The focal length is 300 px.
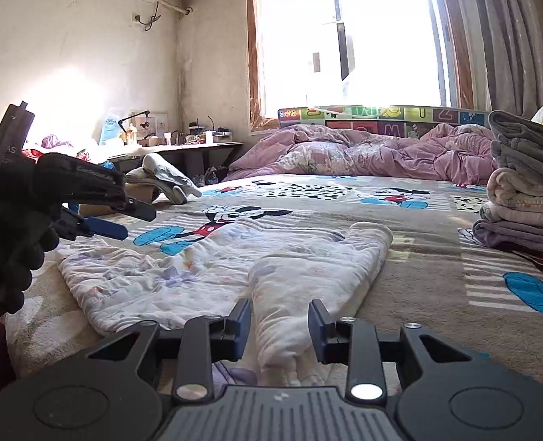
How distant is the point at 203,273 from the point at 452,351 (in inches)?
11.95

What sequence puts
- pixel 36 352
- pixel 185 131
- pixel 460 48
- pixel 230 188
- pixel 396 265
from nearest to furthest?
pixel 36 352 → pixel 396 265 → pixel 230 188 → pixel 460 48 → pixel 185 131

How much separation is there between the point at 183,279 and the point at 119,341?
257 mm

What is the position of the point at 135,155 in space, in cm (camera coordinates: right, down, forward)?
(-73.9, -35.9, 147.0)

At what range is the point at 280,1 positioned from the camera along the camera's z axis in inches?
74.61

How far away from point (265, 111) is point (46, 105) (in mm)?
1578

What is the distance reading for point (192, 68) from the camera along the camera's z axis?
2.329 m

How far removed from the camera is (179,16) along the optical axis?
2.270 meters

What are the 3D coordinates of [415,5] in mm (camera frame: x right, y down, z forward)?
(978, -1513, 1482)

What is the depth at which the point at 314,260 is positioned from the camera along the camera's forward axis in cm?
29.5

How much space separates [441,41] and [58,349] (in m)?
2.268

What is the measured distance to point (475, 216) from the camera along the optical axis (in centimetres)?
58.7

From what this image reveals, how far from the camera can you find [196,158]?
2.456 m

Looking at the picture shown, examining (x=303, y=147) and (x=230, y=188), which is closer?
(x=230, y=188)

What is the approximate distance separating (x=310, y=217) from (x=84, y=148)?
1.469 metres

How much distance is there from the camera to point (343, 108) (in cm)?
180.5

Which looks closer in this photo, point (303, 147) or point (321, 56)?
point (303, 147)

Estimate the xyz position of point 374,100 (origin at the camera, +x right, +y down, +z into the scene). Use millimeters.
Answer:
(681, -808, 1792)

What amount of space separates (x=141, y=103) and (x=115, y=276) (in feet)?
7.283

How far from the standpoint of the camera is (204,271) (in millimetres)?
345

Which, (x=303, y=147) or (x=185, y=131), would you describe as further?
(x=185, y=131)

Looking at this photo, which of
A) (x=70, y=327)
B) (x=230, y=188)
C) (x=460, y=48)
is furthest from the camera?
(x=460, y=48)

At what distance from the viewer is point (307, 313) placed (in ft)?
0.659
